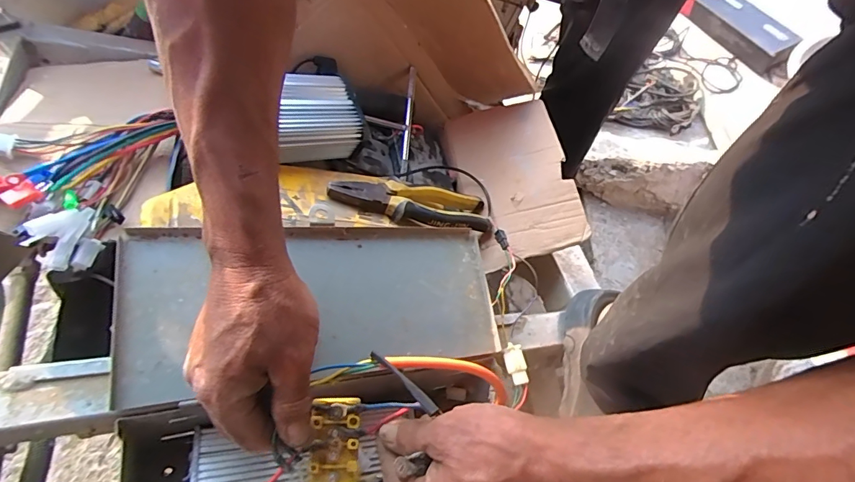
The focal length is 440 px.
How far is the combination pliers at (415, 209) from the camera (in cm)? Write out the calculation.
Opposite edges: (330, 182), (489, 232)
Actual span parallel to the image plane ~ 18.5 cm
Span in the image = sqrt((489 - 330)**2 + (232 - 182)**2) = 167 px
Distance = focal length * actual span / span in the image = 440 * 18.5 / 167 = 48.7 cm
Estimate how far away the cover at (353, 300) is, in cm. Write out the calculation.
Opposite edges: (113, 332), (484, 273)
Actual span parallel to the image plane ~ 32.2 cm
Span in the image = sqrt((484 - 113)**2 + (332 - 273)**2) = 376 px
Distance = focal length * actual span / span in the image = 440 * 32.2 / 376 = 37.7 cm
